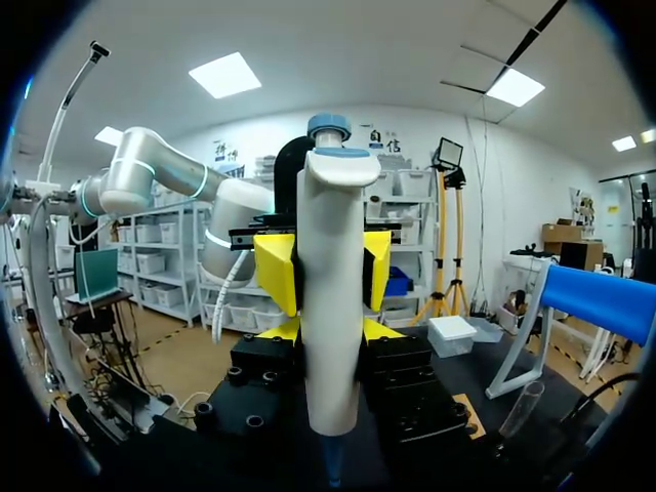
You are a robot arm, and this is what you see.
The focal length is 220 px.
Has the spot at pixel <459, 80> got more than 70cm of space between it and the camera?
Yep
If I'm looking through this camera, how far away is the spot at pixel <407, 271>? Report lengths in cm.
Depth: 227cm.
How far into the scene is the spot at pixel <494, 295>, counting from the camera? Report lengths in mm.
Depth: 2168mm.
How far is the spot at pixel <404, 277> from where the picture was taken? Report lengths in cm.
181cm or so.
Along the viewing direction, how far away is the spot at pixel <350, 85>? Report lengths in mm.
Estimated at 1882mm.
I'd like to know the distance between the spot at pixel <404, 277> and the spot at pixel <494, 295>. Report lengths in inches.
Estimated: 62in.
